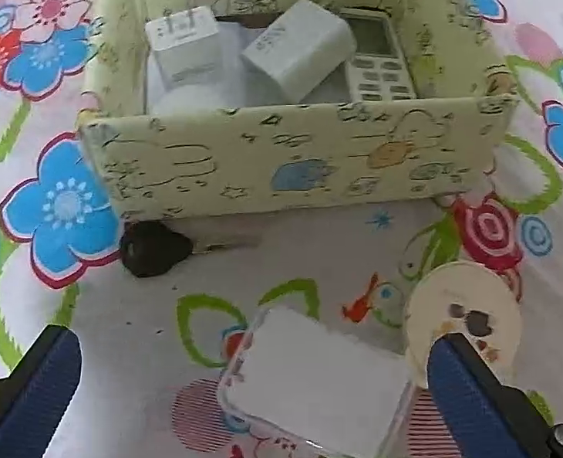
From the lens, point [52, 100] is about 28 centimetres away.
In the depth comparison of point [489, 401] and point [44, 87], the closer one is point [489, 401].
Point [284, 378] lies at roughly 21 centimetres from the camera.
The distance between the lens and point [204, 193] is 23 centimetres.
